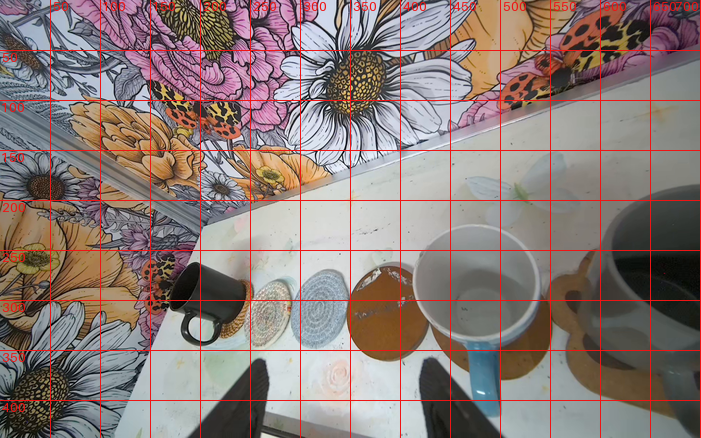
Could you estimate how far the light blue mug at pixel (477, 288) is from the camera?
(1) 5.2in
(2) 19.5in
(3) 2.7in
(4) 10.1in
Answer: 4
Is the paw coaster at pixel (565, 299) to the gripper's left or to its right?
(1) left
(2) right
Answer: 2
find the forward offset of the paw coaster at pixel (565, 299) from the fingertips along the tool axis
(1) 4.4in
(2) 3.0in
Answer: 1
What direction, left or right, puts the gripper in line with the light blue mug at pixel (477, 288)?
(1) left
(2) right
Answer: 2
